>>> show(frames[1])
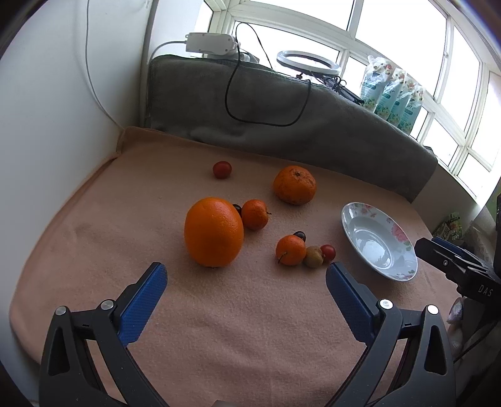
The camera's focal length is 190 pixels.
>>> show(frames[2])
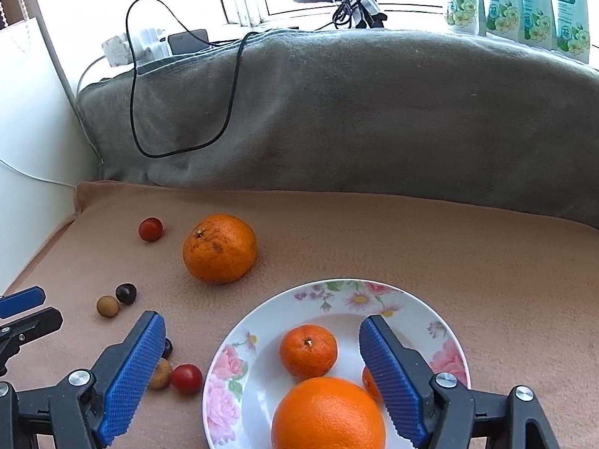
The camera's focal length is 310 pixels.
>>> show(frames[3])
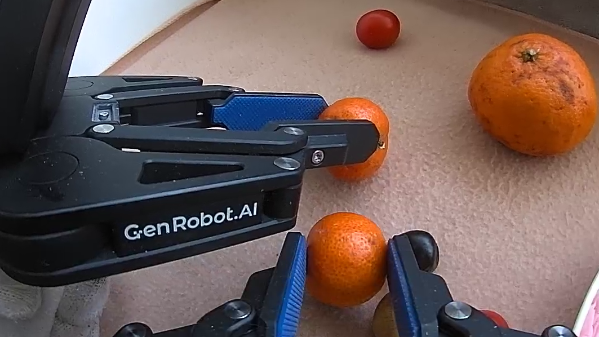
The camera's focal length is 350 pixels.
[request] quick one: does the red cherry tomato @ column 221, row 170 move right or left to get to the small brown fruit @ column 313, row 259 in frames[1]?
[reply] Right.
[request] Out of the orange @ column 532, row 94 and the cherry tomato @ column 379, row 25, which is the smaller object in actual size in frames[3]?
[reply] The cherry tomato.
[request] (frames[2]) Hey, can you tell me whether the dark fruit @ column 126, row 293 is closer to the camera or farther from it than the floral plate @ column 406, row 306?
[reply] Farther.
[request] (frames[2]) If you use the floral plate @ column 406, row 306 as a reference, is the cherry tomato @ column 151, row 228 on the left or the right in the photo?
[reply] Left.
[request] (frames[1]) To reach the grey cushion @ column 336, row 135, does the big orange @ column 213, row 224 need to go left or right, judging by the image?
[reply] Right.
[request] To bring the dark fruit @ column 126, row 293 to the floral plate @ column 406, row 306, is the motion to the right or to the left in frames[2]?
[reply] Right.
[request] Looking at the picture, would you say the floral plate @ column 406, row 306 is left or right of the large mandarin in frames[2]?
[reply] Right.
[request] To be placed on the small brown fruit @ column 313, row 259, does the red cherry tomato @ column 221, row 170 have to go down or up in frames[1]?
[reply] Down.
